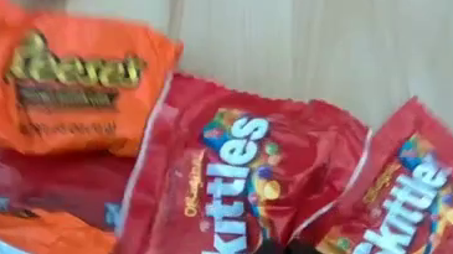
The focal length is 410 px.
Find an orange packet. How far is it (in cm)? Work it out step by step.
Pixel: (60, 74)
Edges: (38, 154), (69, 15)
Size in the image = sqrt((69 - 38)^2 + (154 - 15)^2) = 142 px
True size: about 5.0 cm
Distance = focal length * true size / size in the image = 410 * 5.0 / 142 = 14.4 cm
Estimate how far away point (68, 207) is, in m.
0.13
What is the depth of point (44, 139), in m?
0.13
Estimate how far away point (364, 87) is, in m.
0.16
